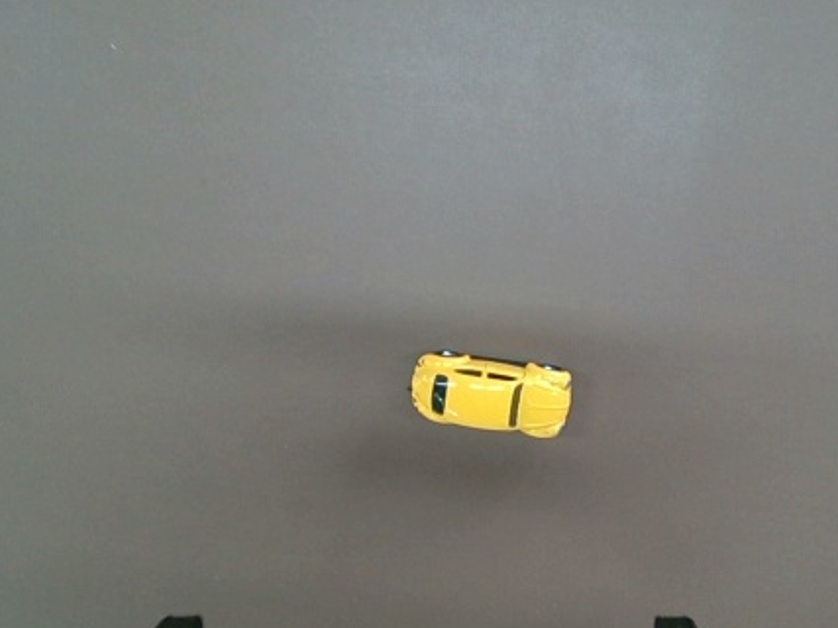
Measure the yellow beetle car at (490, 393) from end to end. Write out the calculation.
Real size ≈ 10.5 cm
Edge pixels: (413, 382), (570, 405)
Size in pixels = sqrt((570 - 413)^2 + (405 - 382)^2) = 159 px
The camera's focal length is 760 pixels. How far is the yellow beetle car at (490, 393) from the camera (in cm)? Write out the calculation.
Depth = focal length * real size / size in pixels = 760 * 10.5 / 159 = 50.2 cm
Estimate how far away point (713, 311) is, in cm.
50.8
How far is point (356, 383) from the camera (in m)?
0.525
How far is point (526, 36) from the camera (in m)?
0.477
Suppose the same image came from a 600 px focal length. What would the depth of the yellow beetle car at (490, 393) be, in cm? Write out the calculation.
Depth = focal length * real size / size in pixels = 600 * 10.5 / 159 = 39.6 cm
